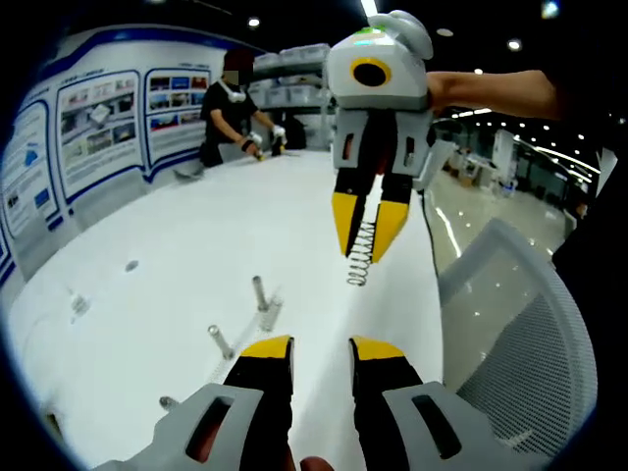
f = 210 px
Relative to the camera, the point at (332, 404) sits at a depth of 6.5 inches.
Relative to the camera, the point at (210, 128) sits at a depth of 45.5 inches.
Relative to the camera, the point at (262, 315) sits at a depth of 10.5 inches.
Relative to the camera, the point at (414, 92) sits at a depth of 4.2 inches.
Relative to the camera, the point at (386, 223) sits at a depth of 5.4 inches.
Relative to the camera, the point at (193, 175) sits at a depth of 33.0 inches.
